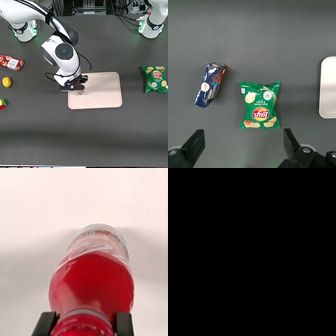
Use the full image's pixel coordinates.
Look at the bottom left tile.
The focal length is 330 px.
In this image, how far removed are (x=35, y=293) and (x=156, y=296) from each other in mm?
132

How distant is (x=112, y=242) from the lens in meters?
0.257

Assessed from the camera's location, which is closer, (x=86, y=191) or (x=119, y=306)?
(x=119, y=306)

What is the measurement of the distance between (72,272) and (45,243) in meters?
0.166

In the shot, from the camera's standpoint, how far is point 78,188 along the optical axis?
33.5cm

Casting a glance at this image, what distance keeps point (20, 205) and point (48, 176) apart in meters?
0.043

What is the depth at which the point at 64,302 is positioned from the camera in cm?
17.3

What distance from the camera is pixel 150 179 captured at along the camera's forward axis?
326mm

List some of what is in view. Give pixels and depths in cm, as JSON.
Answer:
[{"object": "coke bottle", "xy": [89, 277], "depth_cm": 18.5}]

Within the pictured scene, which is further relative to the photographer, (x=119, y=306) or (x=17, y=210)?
(x=17, y=210)

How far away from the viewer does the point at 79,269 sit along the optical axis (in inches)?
7.53

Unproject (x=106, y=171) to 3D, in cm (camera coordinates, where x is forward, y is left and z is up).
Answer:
(32.8, -2.3, 8.3)

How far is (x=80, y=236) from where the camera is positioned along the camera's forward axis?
0.291m

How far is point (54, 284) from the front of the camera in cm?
19.6

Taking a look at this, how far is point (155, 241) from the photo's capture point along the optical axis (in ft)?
1.119

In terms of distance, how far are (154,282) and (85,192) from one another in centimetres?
12.2

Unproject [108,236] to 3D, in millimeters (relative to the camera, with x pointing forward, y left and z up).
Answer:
(274, -21, 13)
